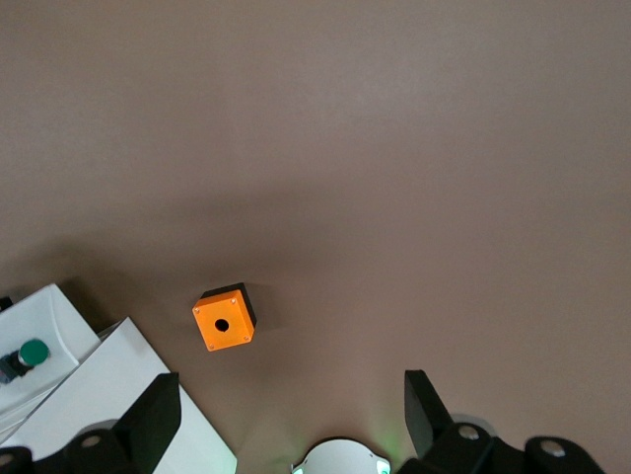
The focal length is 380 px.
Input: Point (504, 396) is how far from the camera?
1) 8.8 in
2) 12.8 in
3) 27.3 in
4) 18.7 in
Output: 3
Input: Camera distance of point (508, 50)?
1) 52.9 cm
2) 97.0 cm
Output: 1
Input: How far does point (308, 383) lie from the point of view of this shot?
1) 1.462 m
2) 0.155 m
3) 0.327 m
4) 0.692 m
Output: 4
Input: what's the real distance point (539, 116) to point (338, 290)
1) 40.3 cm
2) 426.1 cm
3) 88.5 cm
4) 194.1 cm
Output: 1
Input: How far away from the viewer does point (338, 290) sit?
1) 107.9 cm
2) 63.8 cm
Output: 2
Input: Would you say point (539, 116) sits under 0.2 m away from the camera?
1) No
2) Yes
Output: 1
